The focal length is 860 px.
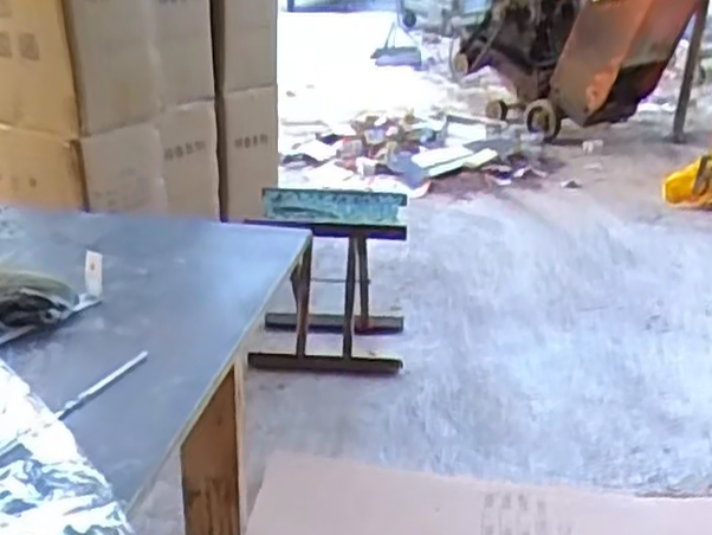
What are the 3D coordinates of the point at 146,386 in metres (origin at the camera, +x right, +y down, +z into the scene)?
(-0.181, 0.103, 0.734)

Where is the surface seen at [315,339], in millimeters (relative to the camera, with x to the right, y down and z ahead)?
(-88, 154, 1837)

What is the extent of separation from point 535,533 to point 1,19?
1.585 m

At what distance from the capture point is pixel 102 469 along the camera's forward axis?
0.622 meters

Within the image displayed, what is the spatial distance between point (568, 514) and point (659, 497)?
0.498 feet

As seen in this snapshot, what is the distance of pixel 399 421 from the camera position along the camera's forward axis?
5.004ft

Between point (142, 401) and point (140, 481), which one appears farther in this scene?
point (142, 401)

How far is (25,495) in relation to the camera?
1.932ft

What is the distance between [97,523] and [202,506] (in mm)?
621

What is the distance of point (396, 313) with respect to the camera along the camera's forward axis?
190.8cm

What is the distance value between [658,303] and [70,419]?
60.20 inches

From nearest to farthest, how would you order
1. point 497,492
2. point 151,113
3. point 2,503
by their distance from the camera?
1. point 2,503
2. point 497,492
3. point 151,113

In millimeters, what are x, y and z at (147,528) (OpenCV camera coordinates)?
(-321, 401, 1302)

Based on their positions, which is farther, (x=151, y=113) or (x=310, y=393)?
(x=151, y=113)

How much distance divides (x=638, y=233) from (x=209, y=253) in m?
1.625

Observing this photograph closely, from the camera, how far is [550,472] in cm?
137.3

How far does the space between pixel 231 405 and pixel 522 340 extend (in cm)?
87.2

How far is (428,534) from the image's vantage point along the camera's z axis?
3.979 ft

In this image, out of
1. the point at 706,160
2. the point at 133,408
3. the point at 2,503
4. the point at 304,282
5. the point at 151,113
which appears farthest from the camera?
the point at 706,160

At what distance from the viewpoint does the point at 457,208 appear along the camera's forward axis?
2.567 m

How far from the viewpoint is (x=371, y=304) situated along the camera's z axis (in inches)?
76.62

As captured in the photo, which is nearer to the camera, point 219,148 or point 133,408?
point 133,408

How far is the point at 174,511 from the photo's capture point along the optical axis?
51.09 inches
